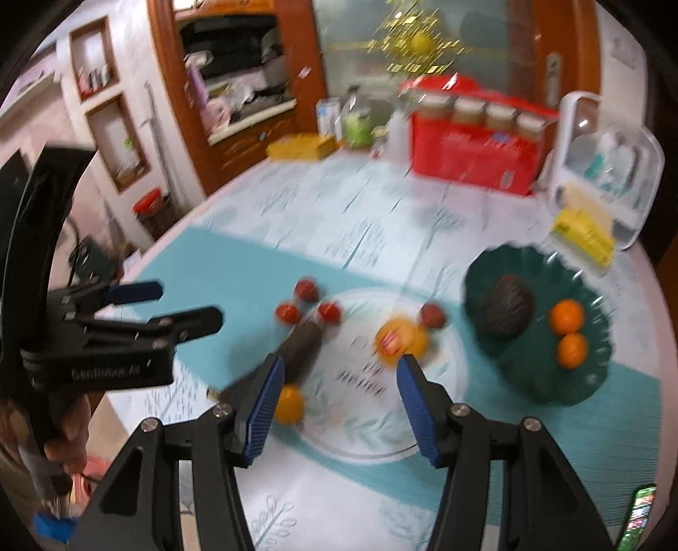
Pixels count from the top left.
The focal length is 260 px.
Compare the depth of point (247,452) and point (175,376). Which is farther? Point (175,376)
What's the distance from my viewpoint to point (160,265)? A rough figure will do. Around 42 cm
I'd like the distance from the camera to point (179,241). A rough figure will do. Around 47 cm
